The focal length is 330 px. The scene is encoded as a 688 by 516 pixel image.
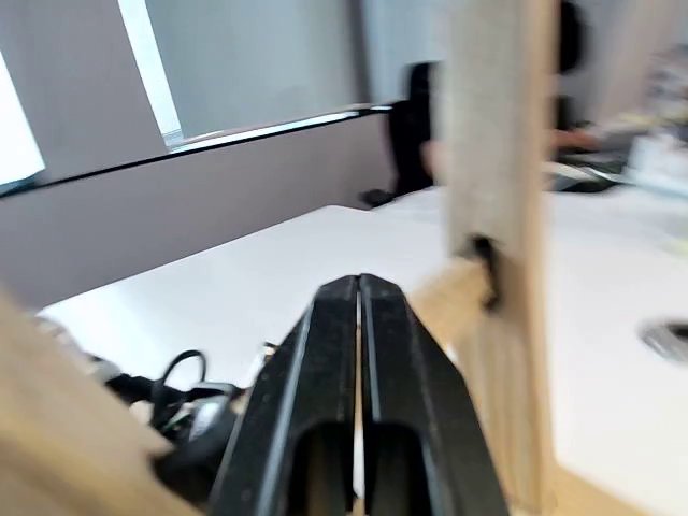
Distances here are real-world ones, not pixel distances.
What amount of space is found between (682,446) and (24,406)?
26.9 centimetres

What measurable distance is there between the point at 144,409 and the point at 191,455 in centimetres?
6.7

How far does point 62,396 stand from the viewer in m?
0.081

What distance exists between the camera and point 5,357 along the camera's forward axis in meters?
0.071

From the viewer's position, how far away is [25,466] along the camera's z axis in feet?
0.218

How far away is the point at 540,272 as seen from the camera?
0.117m

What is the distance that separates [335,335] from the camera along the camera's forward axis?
0.066 metres

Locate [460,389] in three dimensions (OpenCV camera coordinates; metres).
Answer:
(0.021, 0.021, 0.060)

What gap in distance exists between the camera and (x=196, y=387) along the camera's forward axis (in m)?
0.142

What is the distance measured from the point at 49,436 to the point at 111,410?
0.079 ft

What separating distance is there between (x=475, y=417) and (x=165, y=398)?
0.145 metres

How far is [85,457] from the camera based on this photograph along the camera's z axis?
78 millimetres

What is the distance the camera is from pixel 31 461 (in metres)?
0.067

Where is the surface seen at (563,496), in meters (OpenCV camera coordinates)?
(0.105, 0.108, 0.158)

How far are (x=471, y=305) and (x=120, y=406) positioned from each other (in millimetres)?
121

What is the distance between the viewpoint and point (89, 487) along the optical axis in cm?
7.7

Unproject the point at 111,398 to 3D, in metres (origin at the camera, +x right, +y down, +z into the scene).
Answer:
(-0.072, 0.038, 0.099)
